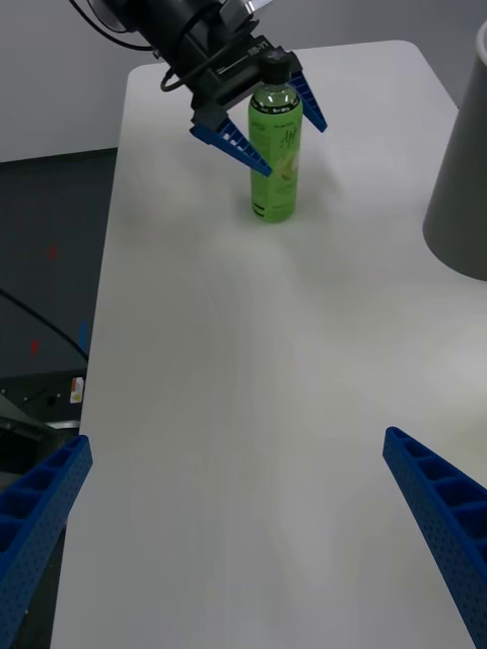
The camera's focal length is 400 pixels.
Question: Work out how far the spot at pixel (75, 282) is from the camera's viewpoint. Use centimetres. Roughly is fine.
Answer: 155cm

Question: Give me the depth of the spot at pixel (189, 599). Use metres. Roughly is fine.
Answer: 0.31m

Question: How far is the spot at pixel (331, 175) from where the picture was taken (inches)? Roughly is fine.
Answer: 22in

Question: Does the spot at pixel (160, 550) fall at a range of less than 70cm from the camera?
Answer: yes

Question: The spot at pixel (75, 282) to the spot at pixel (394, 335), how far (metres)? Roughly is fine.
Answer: 1.38m

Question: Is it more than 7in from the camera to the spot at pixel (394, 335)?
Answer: yes

